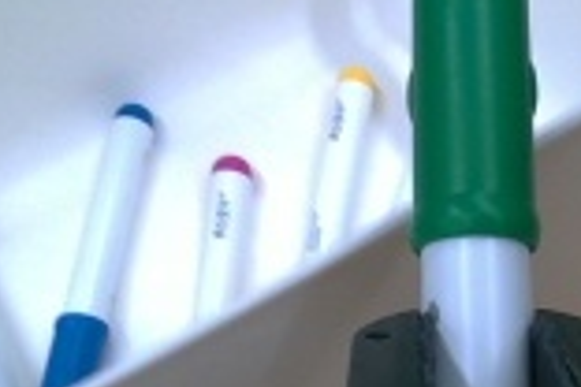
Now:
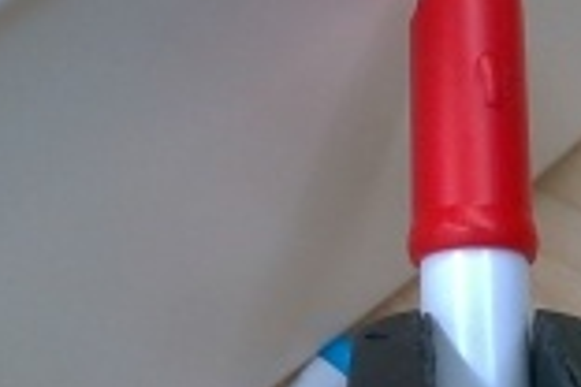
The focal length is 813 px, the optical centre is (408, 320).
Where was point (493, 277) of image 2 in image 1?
moved
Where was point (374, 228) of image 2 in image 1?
hidden
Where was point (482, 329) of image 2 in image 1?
moved
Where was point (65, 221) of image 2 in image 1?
[289, 368]
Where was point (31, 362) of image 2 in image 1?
out of view
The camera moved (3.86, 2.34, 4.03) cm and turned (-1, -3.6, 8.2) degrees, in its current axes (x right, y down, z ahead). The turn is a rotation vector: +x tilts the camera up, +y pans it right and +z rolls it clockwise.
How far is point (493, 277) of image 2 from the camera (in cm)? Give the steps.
Same point in image 1: it moved, so can't triangulate
Estimated depth ≈ 10.5 cm
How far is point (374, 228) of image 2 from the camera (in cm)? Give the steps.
Same point in image 1: hidden, so can't triangulate
Estimated depth ≈ 18.2 cm
